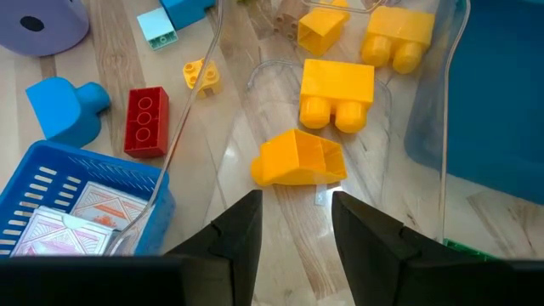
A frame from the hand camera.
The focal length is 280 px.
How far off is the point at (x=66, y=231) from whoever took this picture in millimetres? 184
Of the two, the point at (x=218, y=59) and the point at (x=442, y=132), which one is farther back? point at (x=218, y=59)
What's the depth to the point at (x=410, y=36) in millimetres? 265
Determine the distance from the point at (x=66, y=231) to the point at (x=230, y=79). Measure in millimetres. 195
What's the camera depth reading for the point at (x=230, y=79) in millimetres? 293
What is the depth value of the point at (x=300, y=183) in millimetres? 229
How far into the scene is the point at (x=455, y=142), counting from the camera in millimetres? 203
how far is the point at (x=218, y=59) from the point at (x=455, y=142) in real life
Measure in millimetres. 239
